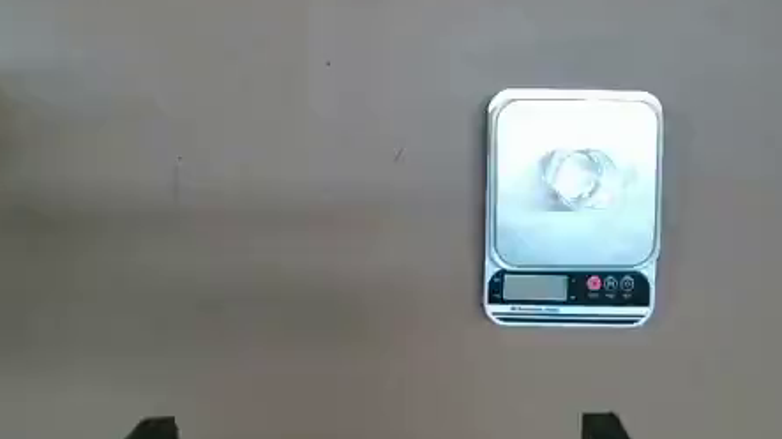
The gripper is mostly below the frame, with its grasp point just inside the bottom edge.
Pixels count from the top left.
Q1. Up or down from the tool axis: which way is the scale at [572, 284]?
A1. Down.

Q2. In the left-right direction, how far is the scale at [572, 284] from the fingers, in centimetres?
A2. Right: 13.3 cm.

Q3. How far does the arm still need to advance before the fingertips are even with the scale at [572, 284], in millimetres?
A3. 420 mm.

